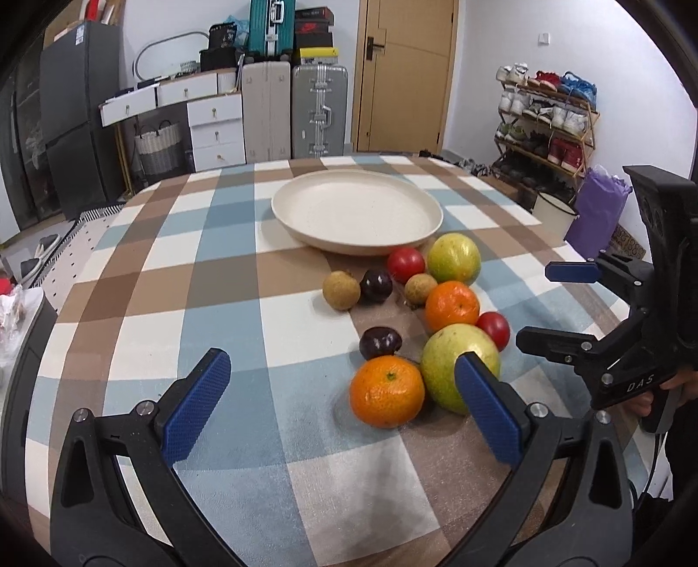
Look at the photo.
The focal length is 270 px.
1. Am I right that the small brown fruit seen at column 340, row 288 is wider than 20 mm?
Yep
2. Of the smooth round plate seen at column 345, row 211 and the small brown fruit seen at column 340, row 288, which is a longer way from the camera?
smooth round plate
